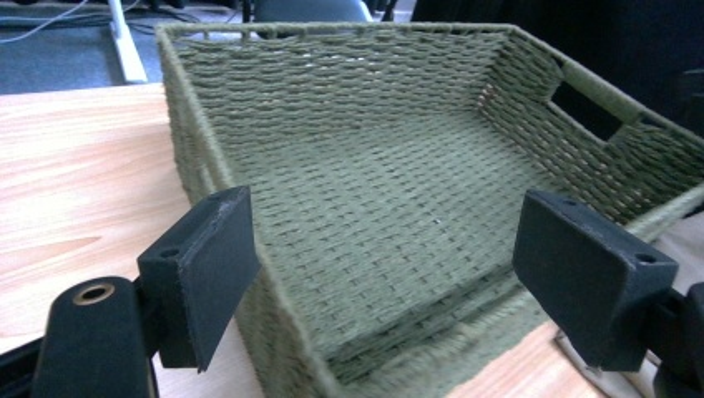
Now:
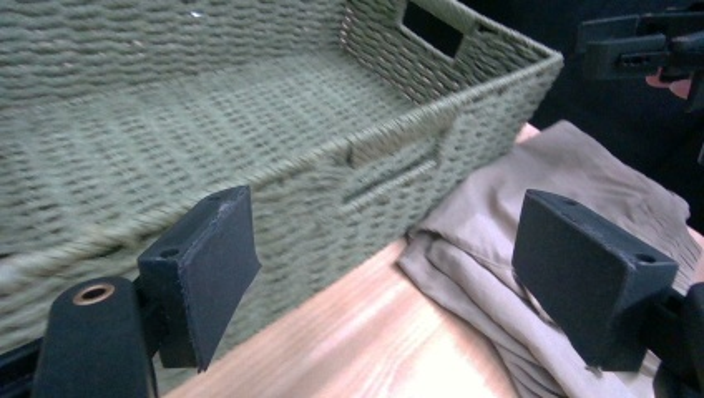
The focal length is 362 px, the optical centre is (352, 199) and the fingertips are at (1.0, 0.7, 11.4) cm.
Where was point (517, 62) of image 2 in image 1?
[683, 158]
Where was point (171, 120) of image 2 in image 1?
[344, 172]
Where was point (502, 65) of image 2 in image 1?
[664, 158]
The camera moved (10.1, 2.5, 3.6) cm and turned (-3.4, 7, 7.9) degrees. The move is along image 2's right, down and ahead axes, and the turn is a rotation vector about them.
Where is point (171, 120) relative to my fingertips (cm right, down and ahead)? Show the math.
Same point in image 1: (344, 172)
Lens distortion: small
Corrected for the turn = (344, 172) rotated by (3.4, -7, -7.9) degrees = (294, 154)
Shift in x = 294 − 171 = 123 px
Pixels from centre = 294 − 352 = -58 px
Depth = (focal length × move right − pixels from centre × move ahead) / shift = (362 × 10.1 − (-58) × 3.6) / 123 = (3656.2 − (-208.8)) / 123 = 3865 / 123 = 31.4 cm
Right of the camera = (x − centre x) × depth / focal length = (171 − 352) × 31.4 / 362 = -15.7 cm
Down from the camera = (y − centre y) × depth / focal length = (120 − 199) × 31.4 / 362 = -6.9 cm
Offset = (right, down, depth) − fingertips = (-15.7, -6.9, 31.4) − (1.0, 0.7, 11.4) = (-16.7, -7.6, 20.0) cm
Would closing now pinch that exact spot? no
